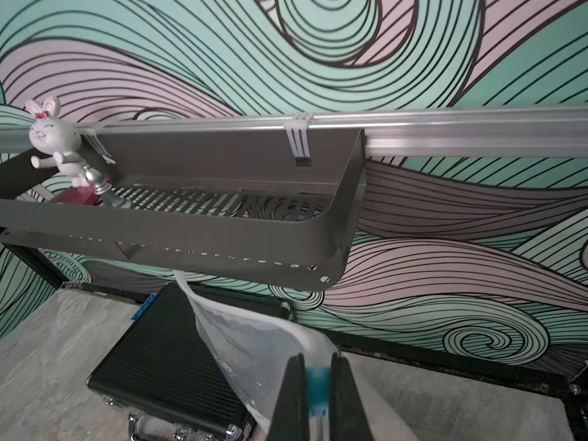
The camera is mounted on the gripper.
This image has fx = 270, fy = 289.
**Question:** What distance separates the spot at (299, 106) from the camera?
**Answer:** Maybe 28.6 centimeters.

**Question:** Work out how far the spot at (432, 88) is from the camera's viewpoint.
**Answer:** Looks like 22.9 centimeters.

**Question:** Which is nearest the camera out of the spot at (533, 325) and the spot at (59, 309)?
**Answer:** Looks like the spot at (533, 325).

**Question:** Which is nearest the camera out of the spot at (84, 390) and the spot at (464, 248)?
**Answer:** The spot at (464, 248) is in front.

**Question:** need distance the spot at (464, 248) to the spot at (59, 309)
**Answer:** I get 88.0 centimeters.

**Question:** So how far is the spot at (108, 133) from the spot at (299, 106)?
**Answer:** 23.6 centimeters

